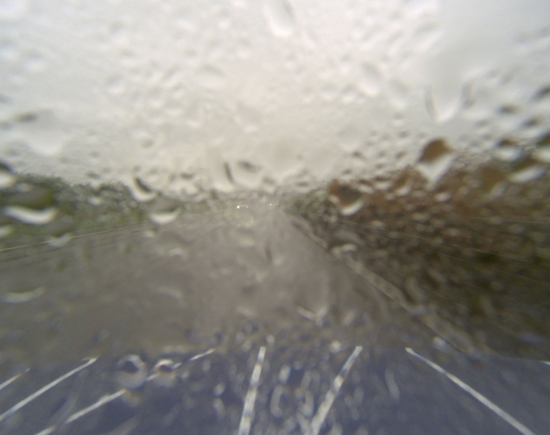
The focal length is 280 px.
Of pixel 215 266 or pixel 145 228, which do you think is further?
pixel 145 228

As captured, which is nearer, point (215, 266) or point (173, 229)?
point (215, 266)

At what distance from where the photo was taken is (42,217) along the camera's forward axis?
2111 centimetres

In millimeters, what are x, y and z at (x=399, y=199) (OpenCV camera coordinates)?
(3115, -449, 7225)

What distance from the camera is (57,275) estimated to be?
22.4 feet

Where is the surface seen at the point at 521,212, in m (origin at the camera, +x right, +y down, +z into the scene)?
(3.75, -0.09, 4.48)

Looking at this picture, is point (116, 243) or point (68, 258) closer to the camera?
point (68, 258)

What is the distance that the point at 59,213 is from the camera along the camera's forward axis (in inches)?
946

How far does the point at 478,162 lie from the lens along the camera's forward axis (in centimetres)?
593

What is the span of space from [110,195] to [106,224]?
472 inches

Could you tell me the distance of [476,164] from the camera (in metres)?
5.50

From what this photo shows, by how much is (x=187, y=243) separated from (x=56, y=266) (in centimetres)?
465

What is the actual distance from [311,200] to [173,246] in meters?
9.90

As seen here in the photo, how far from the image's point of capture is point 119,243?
39.8 feet

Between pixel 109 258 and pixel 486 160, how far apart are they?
404 inches

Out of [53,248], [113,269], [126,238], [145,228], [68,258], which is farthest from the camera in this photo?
[145,228]

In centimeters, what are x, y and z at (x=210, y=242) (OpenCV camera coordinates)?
(-273, 106, 1199)

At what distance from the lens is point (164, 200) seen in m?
51.1

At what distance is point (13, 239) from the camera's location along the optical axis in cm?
1514

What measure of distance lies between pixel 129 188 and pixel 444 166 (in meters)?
40.9

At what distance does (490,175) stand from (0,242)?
20.7 meters

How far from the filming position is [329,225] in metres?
13.2

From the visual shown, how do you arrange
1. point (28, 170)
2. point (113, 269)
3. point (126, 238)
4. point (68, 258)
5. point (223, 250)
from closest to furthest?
point (113, 269) < point (223, 250) < point (68, 258) < point (126, 238) < point (28, 170)
